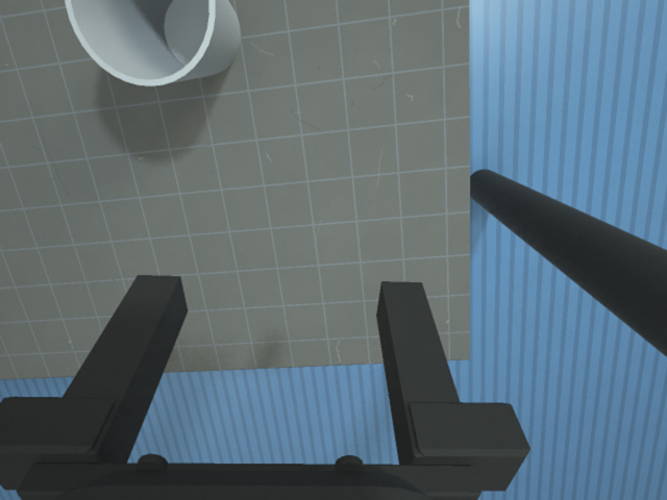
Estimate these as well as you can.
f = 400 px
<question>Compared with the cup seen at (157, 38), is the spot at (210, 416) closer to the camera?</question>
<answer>No</answer>
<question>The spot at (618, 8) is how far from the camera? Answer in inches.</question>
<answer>37.2 in from the camera.</answer>
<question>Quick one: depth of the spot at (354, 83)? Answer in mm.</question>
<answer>That's 268 mm.</answer>
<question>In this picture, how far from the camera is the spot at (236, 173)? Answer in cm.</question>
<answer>Maybe 29.4 cm.</answer>
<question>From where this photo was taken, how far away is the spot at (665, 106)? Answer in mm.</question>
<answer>Depth: 1001 mm.</answer>
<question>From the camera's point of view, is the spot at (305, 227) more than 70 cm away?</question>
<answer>No</answer>
